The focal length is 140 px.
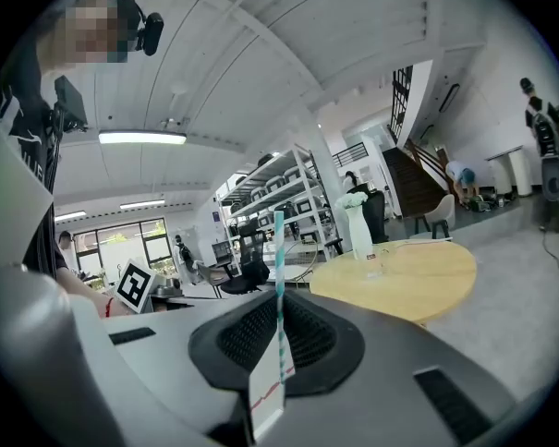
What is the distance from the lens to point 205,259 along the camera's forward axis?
4875 millimetres

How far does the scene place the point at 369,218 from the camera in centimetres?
129.1

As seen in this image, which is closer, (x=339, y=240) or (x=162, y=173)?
(x=339, y=240)

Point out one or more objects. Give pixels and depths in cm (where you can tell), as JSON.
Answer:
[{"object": "table", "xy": [418, 278]}, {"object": "teal-and-white striped straw", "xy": [279, 255]}, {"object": "paper tag", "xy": [267, 393]}, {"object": "cup", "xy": [379, 257], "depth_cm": 37.0}]

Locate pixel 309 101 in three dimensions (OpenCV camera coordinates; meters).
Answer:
(0.466, -1.890, 1.716)

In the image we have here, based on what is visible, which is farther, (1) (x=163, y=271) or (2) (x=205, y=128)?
(1) (x=163, y=271)

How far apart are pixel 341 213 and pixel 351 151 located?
19.036 feet

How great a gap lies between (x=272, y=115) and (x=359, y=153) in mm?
5400

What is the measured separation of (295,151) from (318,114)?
5.596 metres

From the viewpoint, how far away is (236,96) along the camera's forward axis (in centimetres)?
149.2

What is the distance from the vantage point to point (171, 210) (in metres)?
4.367

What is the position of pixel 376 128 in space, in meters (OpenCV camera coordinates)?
(4.597, -4.506, 5.059)

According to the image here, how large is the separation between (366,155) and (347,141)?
3.956 ft

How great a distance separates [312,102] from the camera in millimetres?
1693

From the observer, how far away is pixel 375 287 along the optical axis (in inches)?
13.31

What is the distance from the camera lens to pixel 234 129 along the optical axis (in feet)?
7.137

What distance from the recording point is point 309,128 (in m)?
1.816
